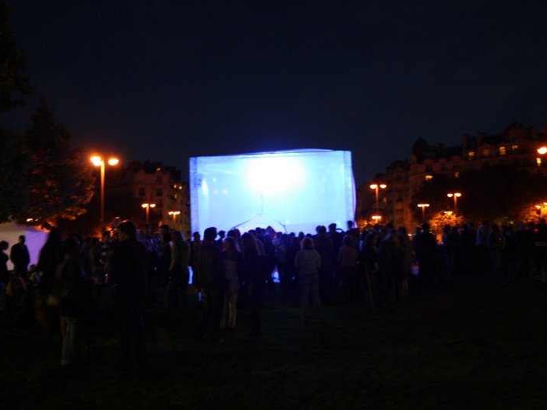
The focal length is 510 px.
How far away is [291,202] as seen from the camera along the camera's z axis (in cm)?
1612

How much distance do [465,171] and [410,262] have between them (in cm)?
5450

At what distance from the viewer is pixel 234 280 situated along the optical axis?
9.22m

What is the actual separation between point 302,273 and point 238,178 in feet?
21.2

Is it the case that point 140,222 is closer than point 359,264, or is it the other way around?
point 359,264

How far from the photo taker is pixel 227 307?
9940 mm

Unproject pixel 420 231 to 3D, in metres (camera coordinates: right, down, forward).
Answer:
(4.26, 0.76, 14.72)

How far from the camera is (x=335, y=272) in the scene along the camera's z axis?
13.2 meters

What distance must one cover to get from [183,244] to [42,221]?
2103cm

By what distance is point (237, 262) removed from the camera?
29.9ft

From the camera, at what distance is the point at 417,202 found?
70641mm

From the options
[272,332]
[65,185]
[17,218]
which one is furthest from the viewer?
[65,185]

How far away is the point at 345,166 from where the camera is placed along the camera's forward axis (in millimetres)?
15628

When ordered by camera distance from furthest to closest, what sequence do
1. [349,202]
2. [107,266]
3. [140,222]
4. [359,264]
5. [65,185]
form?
[140,222], [65,185], [349,202], [359,264], [107,266]

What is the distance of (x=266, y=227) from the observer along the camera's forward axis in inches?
642

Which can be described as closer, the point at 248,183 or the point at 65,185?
the point at 248,183

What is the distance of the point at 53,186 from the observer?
2775 cm

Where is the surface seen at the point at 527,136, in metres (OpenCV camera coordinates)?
(39.76, -10.72, 79.47)

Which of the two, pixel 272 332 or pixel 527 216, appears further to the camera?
pixel 527 216

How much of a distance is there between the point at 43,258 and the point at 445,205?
6320cm

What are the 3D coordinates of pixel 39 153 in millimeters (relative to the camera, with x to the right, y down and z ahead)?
(-12650, -2788, 27514)

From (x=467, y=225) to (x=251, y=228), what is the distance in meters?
8.38

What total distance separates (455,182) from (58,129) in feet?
160
